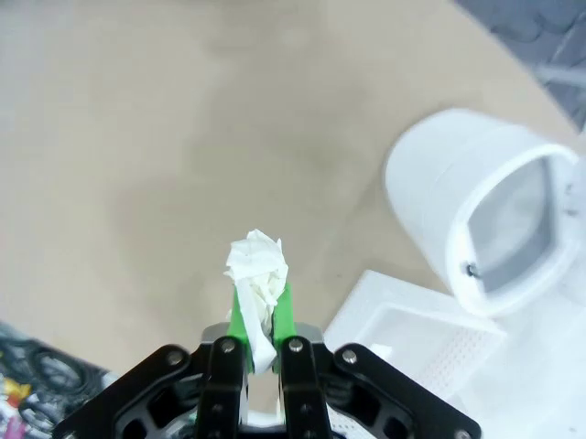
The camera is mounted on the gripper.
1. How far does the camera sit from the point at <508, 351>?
20.3 inches.
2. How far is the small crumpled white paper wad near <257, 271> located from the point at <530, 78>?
13.8 inches.
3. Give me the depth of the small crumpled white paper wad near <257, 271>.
5.0 inches.
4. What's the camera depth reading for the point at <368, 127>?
11.3 inches.
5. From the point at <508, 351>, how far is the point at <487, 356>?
9.3 inches.
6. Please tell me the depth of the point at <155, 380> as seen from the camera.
3.5 inches.
